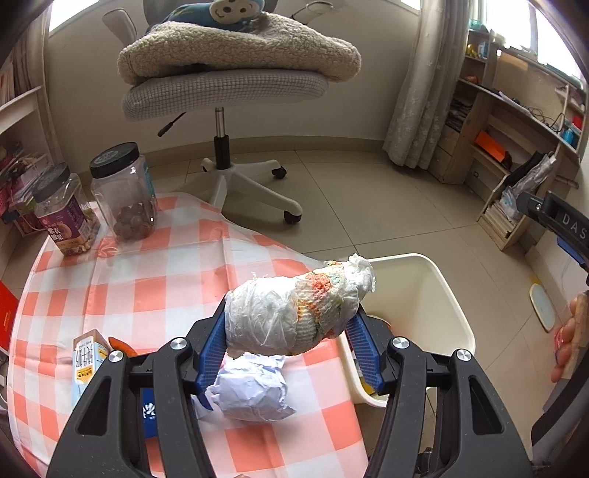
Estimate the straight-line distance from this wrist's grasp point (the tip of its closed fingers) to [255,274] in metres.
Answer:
0.200

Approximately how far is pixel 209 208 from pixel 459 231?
108.6 centimetres

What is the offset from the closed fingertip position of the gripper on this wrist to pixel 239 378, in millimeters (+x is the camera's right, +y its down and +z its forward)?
(-41, 76, 28)

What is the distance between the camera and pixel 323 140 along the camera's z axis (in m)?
1.238

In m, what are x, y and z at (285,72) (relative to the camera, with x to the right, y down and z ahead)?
(-0.010, -0.346, 0.365)

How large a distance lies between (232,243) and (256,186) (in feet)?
1.381

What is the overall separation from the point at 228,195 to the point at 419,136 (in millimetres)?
1070

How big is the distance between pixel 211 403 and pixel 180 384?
204mm

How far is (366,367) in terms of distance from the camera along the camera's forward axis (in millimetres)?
75

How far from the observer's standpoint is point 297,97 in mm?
418

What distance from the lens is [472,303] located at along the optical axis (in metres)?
0.604

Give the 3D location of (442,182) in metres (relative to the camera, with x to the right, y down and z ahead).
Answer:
(0.999, -0.399, 1.202)

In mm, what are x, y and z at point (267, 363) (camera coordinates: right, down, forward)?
(-24, 127, 215)

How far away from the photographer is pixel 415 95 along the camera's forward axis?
2.821 ft

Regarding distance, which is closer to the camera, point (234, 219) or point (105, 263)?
point (105, 263)

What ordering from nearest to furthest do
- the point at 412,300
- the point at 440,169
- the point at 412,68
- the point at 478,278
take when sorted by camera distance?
the point at 412,300, the point at 478,278, the point at 412,68, the point at 440,169

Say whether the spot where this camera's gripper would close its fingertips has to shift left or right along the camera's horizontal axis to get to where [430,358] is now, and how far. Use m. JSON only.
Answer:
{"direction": "right", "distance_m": 0.055}

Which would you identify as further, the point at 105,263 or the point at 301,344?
the point at 105,263

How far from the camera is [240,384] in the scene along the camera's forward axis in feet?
0.514

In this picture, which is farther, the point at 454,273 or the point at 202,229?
the point at 454,273

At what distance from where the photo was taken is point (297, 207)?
739mm

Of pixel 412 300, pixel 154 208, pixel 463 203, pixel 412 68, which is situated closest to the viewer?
pixel 154 208

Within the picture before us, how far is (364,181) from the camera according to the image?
1.065 m

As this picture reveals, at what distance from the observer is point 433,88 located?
0.801 meters

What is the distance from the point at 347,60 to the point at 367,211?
0.614 m

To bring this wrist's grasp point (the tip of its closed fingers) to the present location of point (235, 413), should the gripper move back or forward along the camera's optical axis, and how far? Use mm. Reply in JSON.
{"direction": "forward", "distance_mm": 20}

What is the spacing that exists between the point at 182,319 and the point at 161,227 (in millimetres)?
198
